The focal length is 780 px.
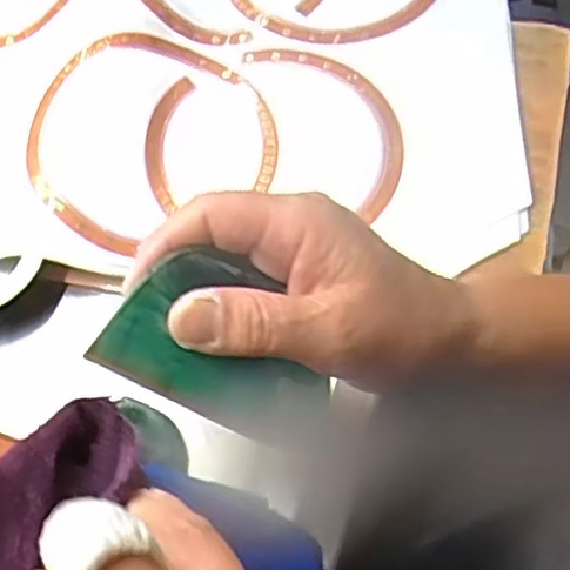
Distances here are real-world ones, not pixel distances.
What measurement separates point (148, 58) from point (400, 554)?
30.4 centimetres

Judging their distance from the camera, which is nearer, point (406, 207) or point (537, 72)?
point (537, 72)

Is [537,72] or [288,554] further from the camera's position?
[537,72]

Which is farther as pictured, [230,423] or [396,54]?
[396,54]

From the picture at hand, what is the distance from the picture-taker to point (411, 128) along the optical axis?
0.58m

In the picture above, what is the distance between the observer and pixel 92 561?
0.19 metres

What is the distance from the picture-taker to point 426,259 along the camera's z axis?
0.66m

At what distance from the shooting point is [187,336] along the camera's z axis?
26.0 cm

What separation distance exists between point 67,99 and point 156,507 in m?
0.28

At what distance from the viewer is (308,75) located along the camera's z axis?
0.47m

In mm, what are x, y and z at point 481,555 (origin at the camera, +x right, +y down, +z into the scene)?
(75, 104, 300)

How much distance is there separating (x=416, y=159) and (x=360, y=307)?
355 millimetres

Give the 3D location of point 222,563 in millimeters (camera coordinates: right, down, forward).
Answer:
(-18, 80, 219)

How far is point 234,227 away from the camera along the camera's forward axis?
274 millimetres

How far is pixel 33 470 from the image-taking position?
0.787 ft

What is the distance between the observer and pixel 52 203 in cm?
40.0

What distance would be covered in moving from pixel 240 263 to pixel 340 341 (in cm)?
4.7

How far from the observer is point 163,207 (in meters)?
0.42

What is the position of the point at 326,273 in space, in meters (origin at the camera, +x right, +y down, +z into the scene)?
(0.014, -0.004, 0.274)

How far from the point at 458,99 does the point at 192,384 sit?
37.4 cm

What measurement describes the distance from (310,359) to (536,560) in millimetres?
103

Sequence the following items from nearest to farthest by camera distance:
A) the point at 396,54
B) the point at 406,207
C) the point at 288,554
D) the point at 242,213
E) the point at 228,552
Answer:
the point at 228,552, the point at 242,213, the point at 288,554, the point at 396,54, the point at 406,207

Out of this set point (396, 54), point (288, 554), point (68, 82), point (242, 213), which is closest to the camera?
point (242, 213)
